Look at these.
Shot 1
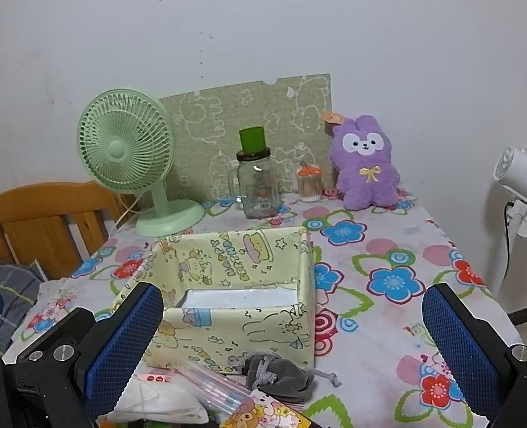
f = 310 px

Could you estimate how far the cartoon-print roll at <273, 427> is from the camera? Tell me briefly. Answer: Estimated at 7.7 inches.
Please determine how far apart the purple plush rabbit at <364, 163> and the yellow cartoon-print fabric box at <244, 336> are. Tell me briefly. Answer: roughly 18.1 inches
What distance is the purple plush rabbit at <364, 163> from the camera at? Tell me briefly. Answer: Somewhere near 24.0 inches.
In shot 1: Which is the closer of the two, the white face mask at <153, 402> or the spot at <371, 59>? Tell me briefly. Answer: Looks like the white face mask at <153, 402>.
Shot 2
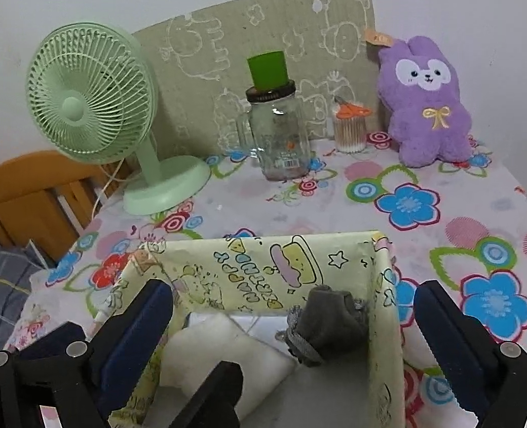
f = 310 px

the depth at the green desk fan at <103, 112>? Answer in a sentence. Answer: I'd say 13.7 inches.
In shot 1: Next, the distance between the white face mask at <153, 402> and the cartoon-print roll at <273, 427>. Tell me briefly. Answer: About 4.0 inches, straight-line.
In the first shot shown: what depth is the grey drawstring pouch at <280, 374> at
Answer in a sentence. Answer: The grey drawstring pouch at <280, 374> sits about 9.4 inches away.
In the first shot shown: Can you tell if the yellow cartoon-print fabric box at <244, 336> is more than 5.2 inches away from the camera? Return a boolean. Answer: true
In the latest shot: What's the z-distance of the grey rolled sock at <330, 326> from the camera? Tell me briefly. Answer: About 7.8 inches from the camera.
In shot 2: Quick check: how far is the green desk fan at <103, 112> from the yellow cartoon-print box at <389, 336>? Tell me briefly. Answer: 15.4 inches or so.
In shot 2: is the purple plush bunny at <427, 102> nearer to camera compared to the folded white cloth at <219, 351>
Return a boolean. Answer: false
